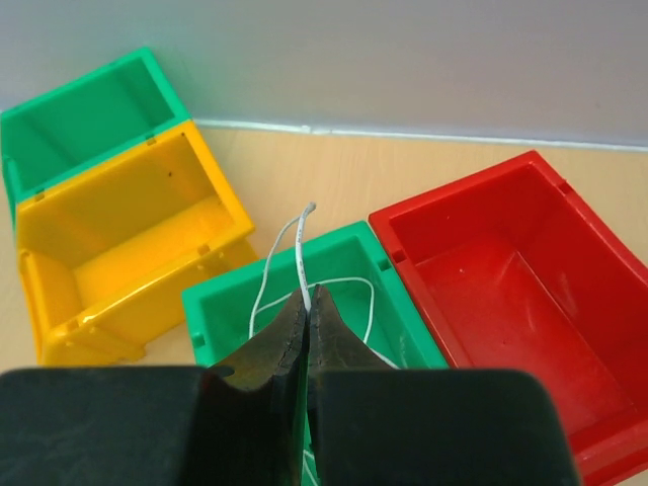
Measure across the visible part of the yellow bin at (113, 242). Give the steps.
Real size ≈ 13.0 cm
Edges: (86, 172), (164, 331)
Size in the image = √((164 - 86)² + (331 - 172)²) = 177 px
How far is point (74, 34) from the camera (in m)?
0.37
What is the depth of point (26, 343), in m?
0.32
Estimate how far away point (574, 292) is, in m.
0.25
